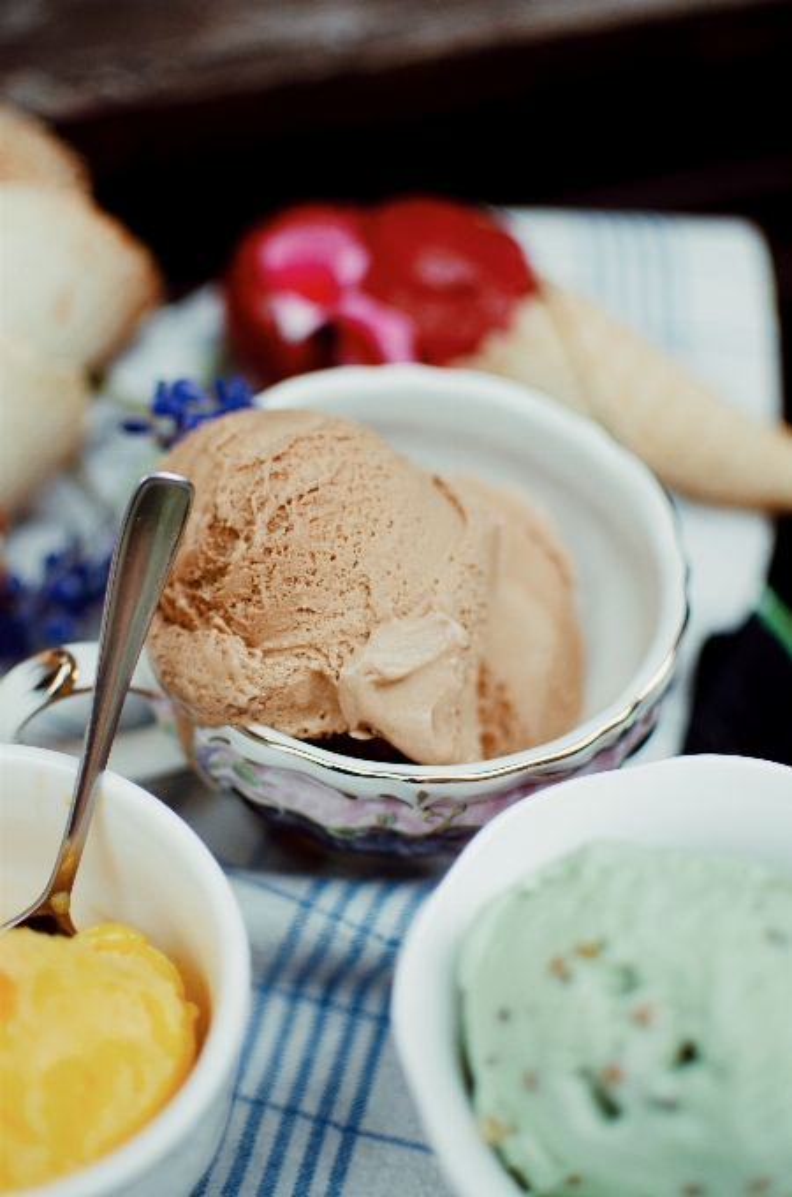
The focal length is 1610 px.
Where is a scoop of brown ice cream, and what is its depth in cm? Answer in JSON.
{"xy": [361, 597], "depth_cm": 27.3}
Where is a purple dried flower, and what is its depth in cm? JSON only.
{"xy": [189, 407], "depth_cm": 32.8}
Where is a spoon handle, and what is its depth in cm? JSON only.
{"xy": [125, 625], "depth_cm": 25.7}
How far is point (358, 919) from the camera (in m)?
0.290
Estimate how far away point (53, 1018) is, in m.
0.233
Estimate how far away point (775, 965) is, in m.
0.224
